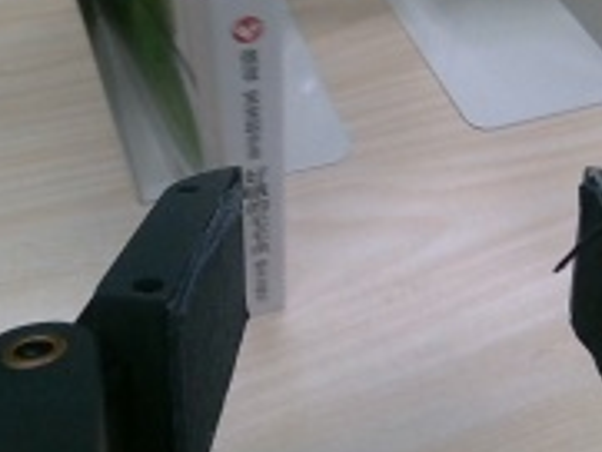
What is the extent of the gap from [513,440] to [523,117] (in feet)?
0.461

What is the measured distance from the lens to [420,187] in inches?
10.86

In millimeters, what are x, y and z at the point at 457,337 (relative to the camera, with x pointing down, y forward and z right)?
(37, 238, 52)

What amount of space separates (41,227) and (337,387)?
4.73 inches

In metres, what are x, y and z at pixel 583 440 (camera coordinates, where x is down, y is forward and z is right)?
(0.065, 0.217, 0.086)

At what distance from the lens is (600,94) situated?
308 mm

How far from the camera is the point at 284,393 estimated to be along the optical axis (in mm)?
227

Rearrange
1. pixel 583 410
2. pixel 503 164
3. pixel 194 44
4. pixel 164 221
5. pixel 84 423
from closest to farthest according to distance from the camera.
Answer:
pixel 84 423
pixel 164 221
pixel 194 44
pixel 583 410
pixel 503 164

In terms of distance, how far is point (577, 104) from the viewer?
30.4 cm

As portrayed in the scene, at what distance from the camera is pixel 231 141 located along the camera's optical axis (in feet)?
0.561

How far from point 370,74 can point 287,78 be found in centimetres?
3.7

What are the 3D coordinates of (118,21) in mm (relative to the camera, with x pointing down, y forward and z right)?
(-64, 228, -57)

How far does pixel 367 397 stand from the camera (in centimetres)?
22.6

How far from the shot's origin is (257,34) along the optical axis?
0.149 m

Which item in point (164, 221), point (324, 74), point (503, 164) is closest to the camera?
point (164, 221)

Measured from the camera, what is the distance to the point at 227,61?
0.152 metres

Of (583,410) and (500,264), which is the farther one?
(500,264)

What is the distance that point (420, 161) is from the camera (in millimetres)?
285

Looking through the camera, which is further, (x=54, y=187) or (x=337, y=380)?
(x=54, y=187)

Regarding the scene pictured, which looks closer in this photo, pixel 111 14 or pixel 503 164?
pixel 111 14

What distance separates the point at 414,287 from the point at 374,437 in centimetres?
5.5

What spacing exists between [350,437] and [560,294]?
9.0 cm

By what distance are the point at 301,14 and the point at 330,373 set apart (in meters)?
0.183
